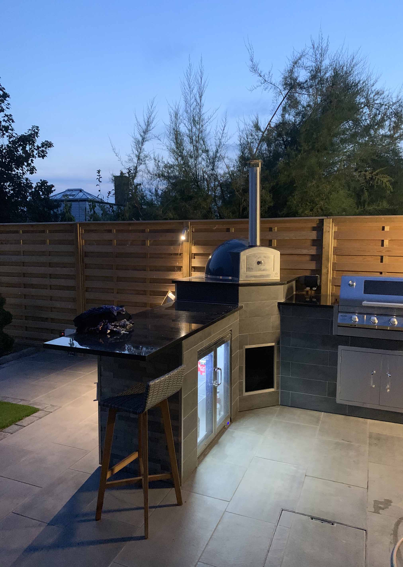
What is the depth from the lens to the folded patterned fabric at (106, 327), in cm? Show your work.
Opposite edges: (85, 329), (133, 326)
Actual span across the view: about 34.9 cm
Span in the image = sqrt((133 - 85)^2 + (329 - 326)^2) = 48 px
Focal length: about 420 px
Distance = focal length * actual span / span in the image = 420 * 34.9 / 48 = 305.4 cm
